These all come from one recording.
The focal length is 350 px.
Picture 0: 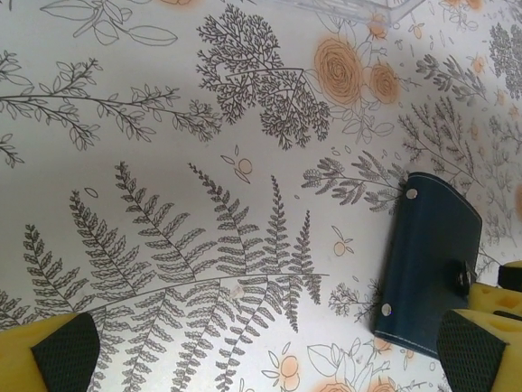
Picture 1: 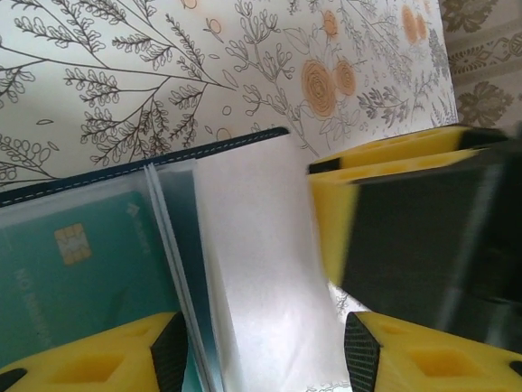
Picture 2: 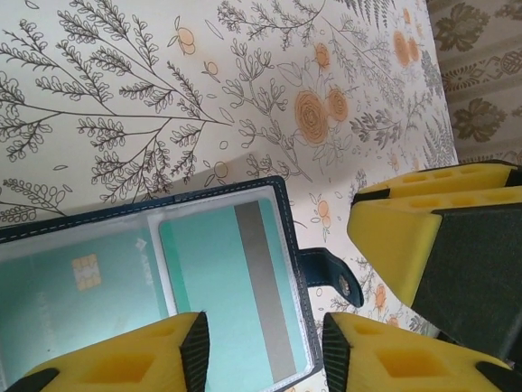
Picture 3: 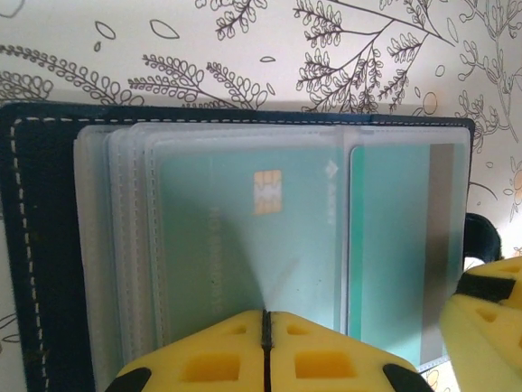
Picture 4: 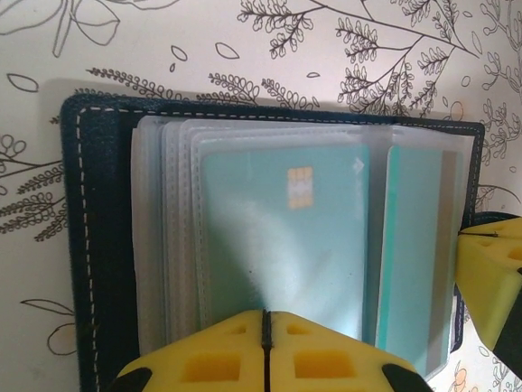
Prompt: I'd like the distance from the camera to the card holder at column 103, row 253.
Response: 8.2cm

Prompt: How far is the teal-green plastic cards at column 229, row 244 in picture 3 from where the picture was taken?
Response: 8.8cm

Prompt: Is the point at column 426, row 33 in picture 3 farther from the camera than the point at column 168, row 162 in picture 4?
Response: Yep

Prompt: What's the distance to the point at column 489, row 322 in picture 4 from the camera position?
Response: 12.0cm

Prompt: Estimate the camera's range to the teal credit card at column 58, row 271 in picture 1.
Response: 10.1cm

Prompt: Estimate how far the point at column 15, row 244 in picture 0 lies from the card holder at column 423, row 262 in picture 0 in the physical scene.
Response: 20.4cm

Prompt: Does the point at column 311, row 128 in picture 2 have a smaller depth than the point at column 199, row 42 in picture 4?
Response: Nope

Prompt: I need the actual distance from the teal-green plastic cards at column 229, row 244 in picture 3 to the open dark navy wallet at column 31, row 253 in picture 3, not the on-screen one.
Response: 4.3cm

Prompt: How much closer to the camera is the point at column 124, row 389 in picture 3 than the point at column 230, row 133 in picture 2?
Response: 13.7cm

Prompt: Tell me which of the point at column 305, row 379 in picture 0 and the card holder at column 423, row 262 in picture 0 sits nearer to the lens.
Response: The point at column 305, row 379 in picture 0

